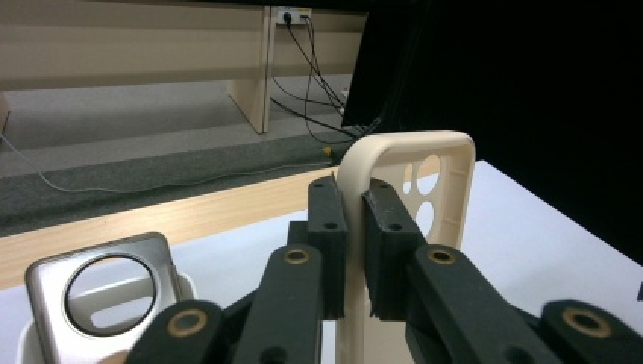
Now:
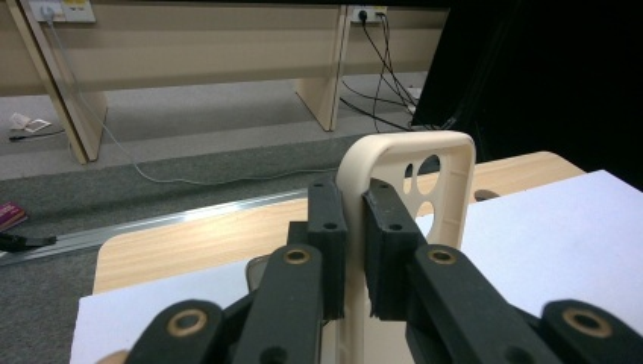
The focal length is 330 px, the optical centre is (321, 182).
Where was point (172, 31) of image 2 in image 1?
[77, 27]
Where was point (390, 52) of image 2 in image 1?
[316, 54]
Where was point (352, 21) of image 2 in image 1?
[277, 23]
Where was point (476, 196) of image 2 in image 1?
hidden
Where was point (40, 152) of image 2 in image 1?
out of view
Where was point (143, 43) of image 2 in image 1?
[42, 39]
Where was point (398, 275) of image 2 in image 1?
on the gripper
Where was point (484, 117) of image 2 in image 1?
[406, 117]
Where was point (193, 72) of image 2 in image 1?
[106, 72]
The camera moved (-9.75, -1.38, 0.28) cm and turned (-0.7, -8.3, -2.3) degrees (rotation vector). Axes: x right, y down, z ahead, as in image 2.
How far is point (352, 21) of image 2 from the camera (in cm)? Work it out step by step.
Match in image 1: (277, 23)
Lens distortion: small
With the camera's turn undone = (277, 23) rotated by (0.7, 8.3, 2.3) degrees = (331, 19)
Shift in x = 331 - 352 = -21 px
Pixels from centre = 331 - 321 = 10 px
Depth = (focal length · move right - pixels from centre · move ahead) / shift = (330 · (-9.75) - 10 · 0.28) / (-21) = (-3217.5 - 2.8) / (-21) = -3220.3 / (-21) = 153.3 cm
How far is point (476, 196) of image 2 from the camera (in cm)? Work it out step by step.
Match in image 1: hidden, so can't triangulate
Depth ≈ 52.7 cm
